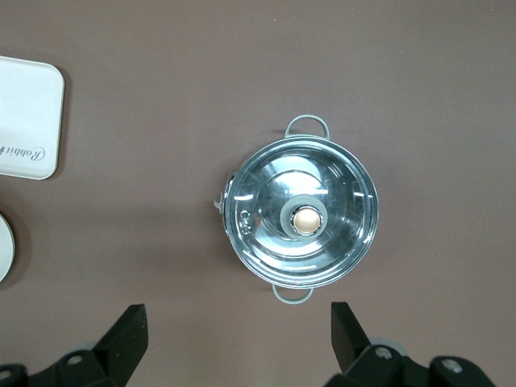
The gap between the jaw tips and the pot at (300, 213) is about 32.6 cm.
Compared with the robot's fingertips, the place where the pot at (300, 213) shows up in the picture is higher.
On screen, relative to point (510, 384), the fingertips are higher.
